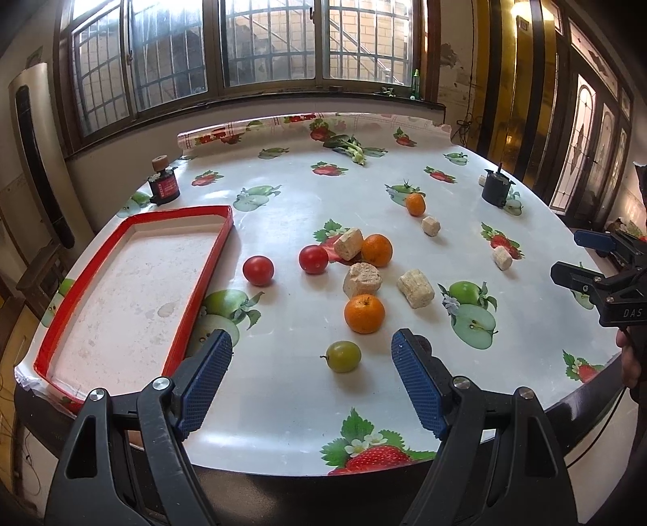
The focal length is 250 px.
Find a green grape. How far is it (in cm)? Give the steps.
Location: (344, 356)
Endpoints: (330, 369), (356, 344)
Size in the image = √((356 - 330)² + (369 - 344)²) = 36 px
True size ≈ 2.8 cm
Distance from the camera = focal length × true size / size in the image = 250 × 2.8 / 36 = 19.4 cm
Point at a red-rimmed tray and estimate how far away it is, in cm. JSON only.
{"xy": [184, 320], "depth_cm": 19.1}
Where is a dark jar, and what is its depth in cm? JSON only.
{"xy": [163, 182], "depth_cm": 40.4}
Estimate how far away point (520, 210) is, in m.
0.384
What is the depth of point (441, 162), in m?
0.571
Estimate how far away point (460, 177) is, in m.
0.505
